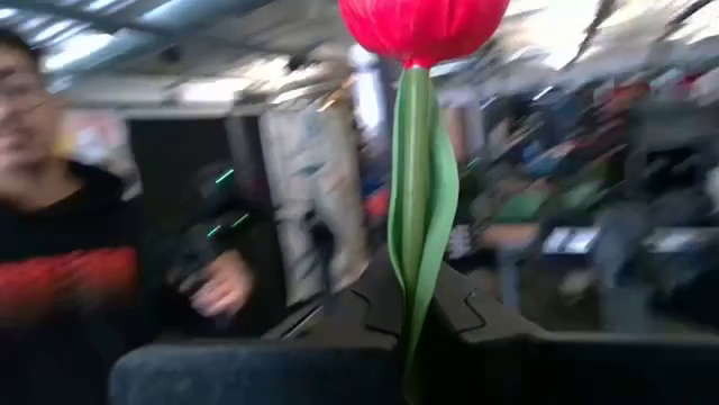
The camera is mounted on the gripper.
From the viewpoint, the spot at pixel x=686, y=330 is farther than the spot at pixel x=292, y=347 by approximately 2.21m.
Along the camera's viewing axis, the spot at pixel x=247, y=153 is 2.76m out.
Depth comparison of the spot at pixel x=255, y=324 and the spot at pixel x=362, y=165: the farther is the spot at pixel x=362, y=165.
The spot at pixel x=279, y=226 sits 3.01m from the camera.
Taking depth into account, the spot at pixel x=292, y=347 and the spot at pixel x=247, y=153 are 2.87m apart.
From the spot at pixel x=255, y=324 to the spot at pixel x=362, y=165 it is 1.89m.
